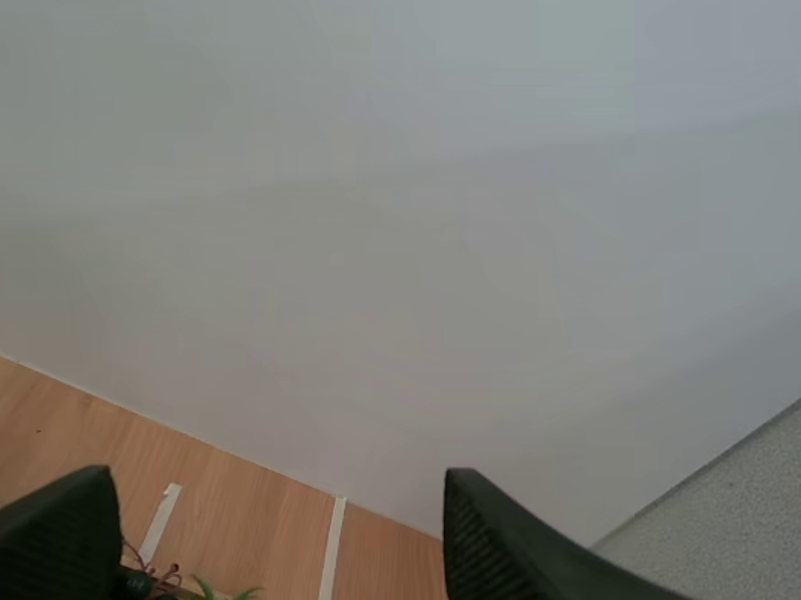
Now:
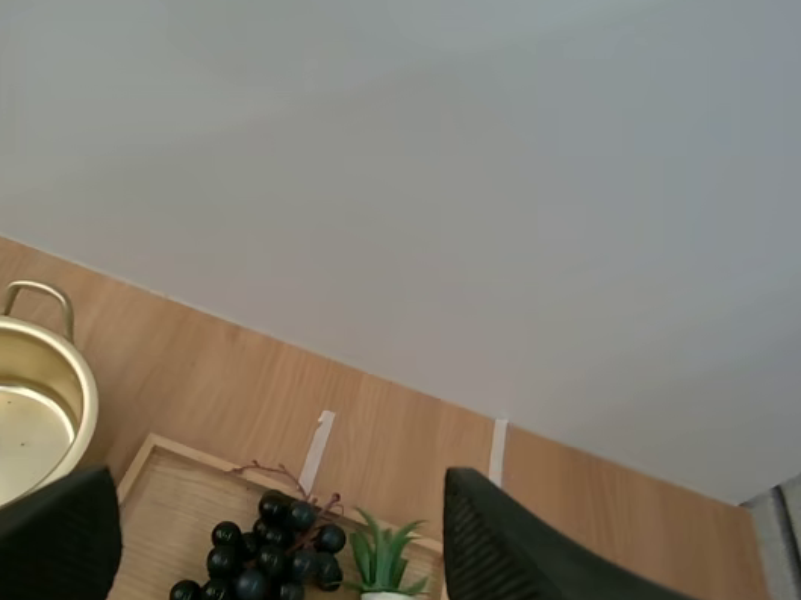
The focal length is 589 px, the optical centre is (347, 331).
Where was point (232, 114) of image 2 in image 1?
[107, 196]
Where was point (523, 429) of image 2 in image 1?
[360, 506]
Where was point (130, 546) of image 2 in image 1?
out of view
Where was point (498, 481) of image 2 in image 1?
[335, 555]
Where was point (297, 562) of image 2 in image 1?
out of view
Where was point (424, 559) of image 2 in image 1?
out of view
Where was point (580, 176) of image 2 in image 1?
[408, 283]
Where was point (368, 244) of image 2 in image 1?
[226, 326]
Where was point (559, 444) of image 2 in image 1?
[392, 522]
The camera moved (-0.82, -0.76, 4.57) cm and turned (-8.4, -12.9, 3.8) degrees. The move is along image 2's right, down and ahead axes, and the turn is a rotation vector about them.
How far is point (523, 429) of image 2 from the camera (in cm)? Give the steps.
In image 1: (360, 506)
Lens distortion: small
Without the rotation = (360, 506) rotated by (8.4, 12.9, -3.8) degrees = (502, 413)
Disparity in x = 502 - 523 = -21 px
Pixels from centre = 502 - 347 = 155 px
Depth = (focal length * move right - pixels from centre * move ahead) / disparity = (589 * (-0.82) - 155 * 4.57) / (-21) = (-482.98 - 708.35) / (-21) = -1191.33 / (-21) = 56.7 cm
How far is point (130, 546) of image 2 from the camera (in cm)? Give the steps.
In image 1: out of view, so can't triangulate
Depth by eye ~ 42.0 cm
